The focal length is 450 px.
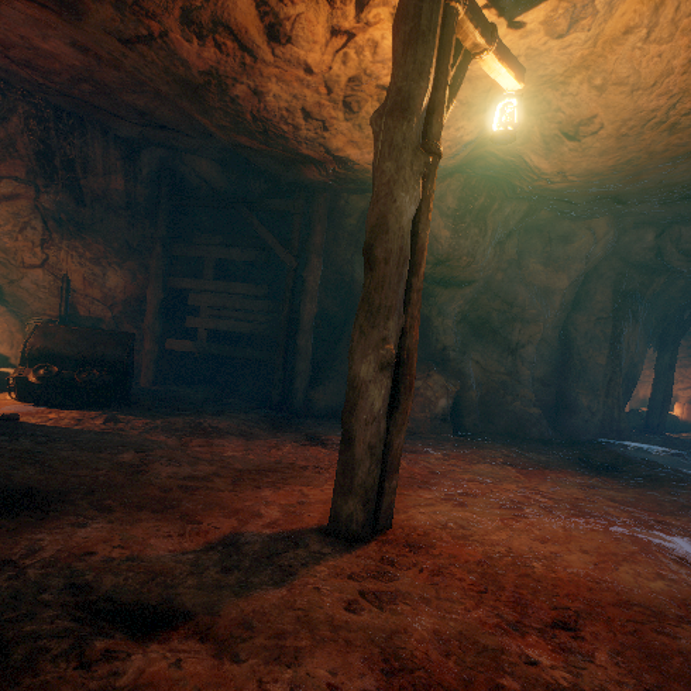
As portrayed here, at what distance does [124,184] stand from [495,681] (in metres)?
10.8

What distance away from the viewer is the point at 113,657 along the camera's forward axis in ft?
5.21

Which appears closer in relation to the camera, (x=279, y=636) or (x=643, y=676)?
(x=279, y=636)

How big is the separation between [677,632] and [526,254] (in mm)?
9355

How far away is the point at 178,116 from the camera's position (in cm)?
780

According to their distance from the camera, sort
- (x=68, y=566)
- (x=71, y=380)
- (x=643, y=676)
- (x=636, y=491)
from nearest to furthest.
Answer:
(x=643, y=676)
(x=68, y=566)
(x=636, y=491)
(x=71, y=380)

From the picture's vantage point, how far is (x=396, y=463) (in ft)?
11.5

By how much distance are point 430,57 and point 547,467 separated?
5528mm

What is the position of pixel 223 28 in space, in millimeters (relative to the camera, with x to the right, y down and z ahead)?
(-1260, -3205, 4875)

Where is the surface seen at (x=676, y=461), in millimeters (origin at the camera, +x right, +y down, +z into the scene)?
(6190, 2225, 8590)

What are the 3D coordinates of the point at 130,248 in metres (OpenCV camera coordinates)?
(-5.02, -2.20, 10.53)

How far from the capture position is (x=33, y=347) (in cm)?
663

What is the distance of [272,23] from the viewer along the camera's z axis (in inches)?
193

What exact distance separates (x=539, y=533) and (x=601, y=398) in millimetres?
9542

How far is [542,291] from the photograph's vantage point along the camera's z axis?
11.3 meters

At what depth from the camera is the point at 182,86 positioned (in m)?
5.90

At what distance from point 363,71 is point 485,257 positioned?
4.92m

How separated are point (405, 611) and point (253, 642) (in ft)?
2.88

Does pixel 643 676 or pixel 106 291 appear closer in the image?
pixel 643 676

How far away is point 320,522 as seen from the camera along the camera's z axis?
3465 mm

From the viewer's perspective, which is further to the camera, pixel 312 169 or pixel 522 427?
pixel 522 427

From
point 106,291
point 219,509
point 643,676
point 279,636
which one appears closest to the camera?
point 279,636

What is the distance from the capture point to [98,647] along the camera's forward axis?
5.34 feet
